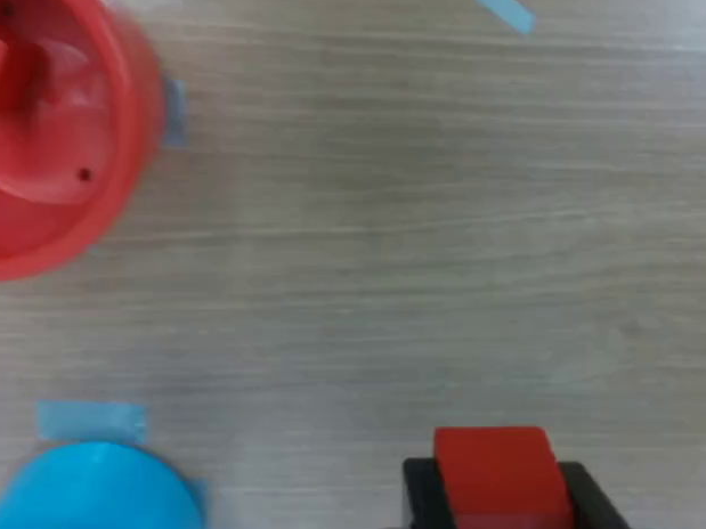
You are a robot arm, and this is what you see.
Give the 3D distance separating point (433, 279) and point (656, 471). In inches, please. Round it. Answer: Around 5 inches.
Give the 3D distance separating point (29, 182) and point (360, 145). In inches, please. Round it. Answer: Around 5 inches.
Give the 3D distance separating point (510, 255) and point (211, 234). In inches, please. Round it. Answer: Around 5 inches.
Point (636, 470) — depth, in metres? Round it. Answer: The camera is 0.31 metres from point (636, 470).
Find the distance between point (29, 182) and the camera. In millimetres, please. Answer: Somewhere near 254 millimetres.
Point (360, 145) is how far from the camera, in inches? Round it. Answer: Around 10 inches.
